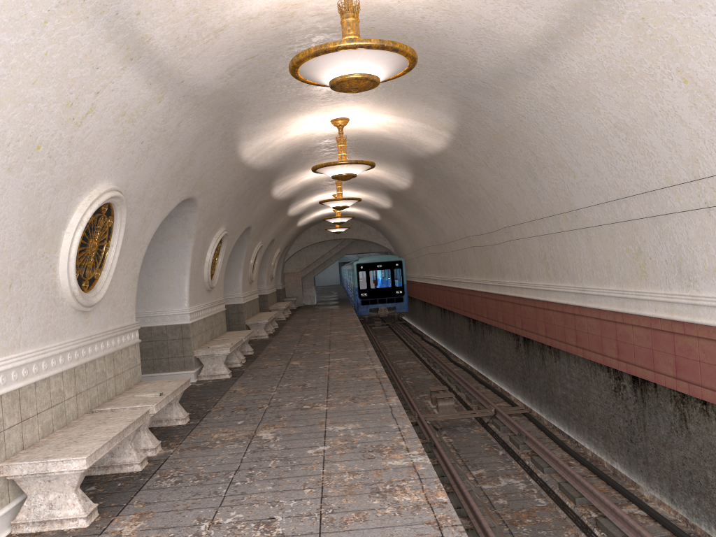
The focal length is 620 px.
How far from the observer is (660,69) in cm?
458

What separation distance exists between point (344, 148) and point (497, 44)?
13.6 feet

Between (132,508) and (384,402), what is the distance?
11.8 ft

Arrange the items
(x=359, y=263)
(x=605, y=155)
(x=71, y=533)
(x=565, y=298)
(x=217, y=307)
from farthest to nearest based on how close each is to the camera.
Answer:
(x=359, y=263)
(x=217, y=307)
(x=565, y=298)
(x=605, y=155)
(x=71, y=533)

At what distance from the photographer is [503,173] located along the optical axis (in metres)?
9.03

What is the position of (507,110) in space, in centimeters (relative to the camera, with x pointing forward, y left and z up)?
(716, -172, 182)

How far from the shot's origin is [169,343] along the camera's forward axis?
33.6 ft

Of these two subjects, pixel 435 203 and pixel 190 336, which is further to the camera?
pixel 435 203

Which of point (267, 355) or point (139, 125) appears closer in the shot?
point (139, 125)

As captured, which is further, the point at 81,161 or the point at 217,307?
the point at 217,307

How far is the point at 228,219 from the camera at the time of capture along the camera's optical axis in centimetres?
1199

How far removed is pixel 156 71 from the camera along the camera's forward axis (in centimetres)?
517

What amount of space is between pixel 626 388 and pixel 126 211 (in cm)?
582

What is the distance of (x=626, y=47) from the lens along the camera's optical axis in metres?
4.67

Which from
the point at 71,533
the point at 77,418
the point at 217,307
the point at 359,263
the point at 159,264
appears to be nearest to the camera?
the point at 71,533

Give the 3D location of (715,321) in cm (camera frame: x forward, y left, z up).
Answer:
(514, -297, -44)

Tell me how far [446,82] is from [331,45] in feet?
10.5

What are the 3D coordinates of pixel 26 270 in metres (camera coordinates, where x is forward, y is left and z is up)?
(4.80, 2.56, -0.01)

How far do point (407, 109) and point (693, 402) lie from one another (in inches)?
206

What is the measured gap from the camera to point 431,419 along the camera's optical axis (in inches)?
406

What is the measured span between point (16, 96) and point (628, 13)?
4.10 metres

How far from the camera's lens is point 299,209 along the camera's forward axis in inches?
785

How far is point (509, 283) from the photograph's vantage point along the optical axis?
11115 millimetres
